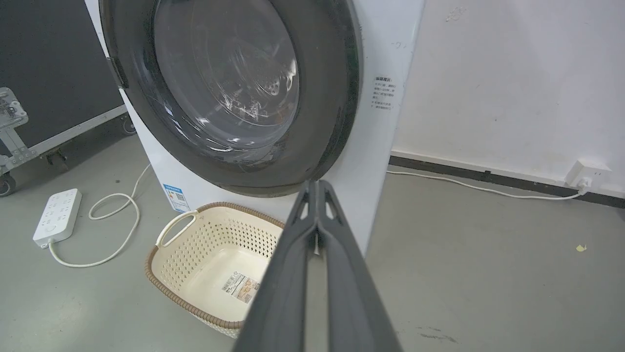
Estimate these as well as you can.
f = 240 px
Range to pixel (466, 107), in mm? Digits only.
799
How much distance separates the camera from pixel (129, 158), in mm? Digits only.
1089
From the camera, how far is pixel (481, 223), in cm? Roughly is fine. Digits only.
77
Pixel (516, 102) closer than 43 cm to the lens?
Nope.
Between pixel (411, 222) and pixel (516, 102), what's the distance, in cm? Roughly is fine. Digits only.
51
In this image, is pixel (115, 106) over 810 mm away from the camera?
Yep.
